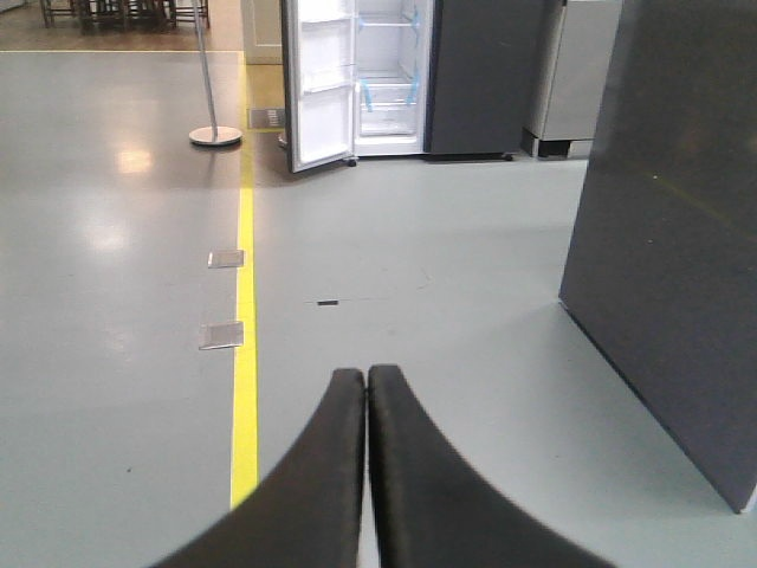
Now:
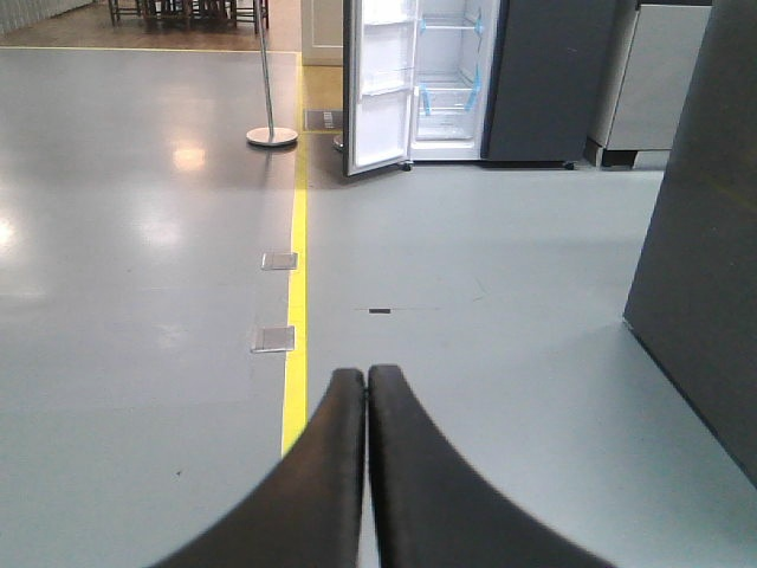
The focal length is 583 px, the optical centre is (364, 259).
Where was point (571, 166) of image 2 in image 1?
[510, 157]
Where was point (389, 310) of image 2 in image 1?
[337, 302]
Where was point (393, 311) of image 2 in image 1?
[341, 303]
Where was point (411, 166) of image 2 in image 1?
[356, 161]
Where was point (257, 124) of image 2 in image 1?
[200, 124]
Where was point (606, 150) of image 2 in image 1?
[541, 141]
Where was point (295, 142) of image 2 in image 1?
[239, 141]
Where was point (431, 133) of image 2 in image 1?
[374, 128]
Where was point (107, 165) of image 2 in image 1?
[44, 169]
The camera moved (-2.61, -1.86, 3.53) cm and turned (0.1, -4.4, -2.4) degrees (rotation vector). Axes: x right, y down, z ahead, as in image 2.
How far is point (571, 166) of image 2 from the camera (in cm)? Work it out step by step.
Same point in image 1: (510, 157)
Lens distortion: small
Without the rotation = (510, 157) rotated by (-0.1, 4.4, 2.4) degrees = (563, 163)
Disparity in x = 563 - 571 = -8 px, too small to triangulate
Depth by eye ≈ 281.3 cm
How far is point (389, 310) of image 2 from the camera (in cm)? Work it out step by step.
Same point in image 1: (337, 302)
Lens distortion: small
Without the rotation = (337, 302) rotated by (-0.1, 4.4, 2.4) degrees = (380, 303)
Disparity in x = 380 - 389 = -9 px, too small to triangulate
Depth by eye ≈ 171.0 cm
